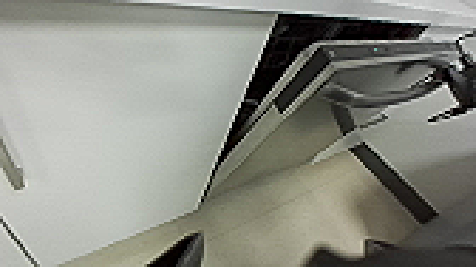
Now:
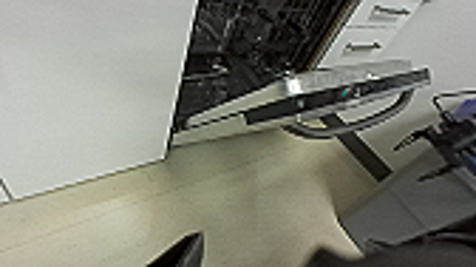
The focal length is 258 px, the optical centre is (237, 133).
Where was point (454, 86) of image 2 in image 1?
hidden
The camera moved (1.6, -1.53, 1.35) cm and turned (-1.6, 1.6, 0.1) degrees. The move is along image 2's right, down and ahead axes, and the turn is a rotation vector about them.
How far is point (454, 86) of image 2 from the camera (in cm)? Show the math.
In image 1: hidden, so can't triangulate
Depth ≈ 114.7 cm
